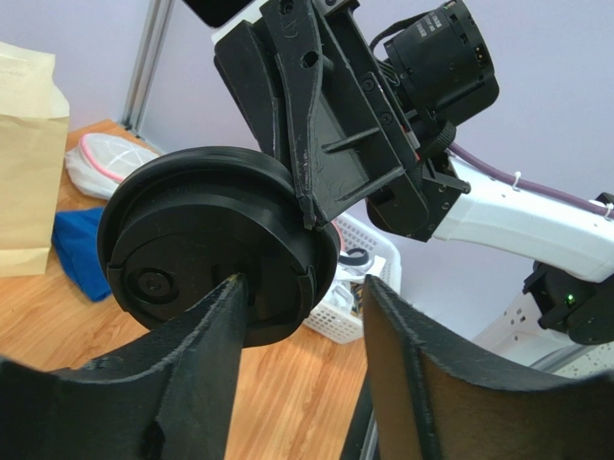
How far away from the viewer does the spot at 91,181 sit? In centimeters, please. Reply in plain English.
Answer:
The distance from the camera to the spot at 91,181 is 67.2 centimeters.
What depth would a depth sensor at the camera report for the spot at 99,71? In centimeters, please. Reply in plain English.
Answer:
The spot at 99,71 sits 77.5 centimeters from the camera.
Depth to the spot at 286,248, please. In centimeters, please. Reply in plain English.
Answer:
The spot at 286,248 lies at roughly 14.8 centimeters from the camera.
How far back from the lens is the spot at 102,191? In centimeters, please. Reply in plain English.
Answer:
The distance from the camera to the spot at 102,191 is 67.2 centimeters.
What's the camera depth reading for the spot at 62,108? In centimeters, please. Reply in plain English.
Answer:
The distance between the lens and the spot at 62,108 is 41.2 centimeters.
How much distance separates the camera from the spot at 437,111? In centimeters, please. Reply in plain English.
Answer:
The z-distance from the camera to the spot at 437,111 is 27.3 centimeters.
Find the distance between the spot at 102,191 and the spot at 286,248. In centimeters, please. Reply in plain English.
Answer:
A straight line from the spot at 102,191 to the spot at 286,248 would be 62.0 centimeters long.
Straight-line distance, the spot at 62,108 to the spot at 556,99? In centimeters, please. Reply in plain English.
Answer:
A string stretched from the spot at 62,108 to the spot at 556,99 would measure 68.1 centimeters.
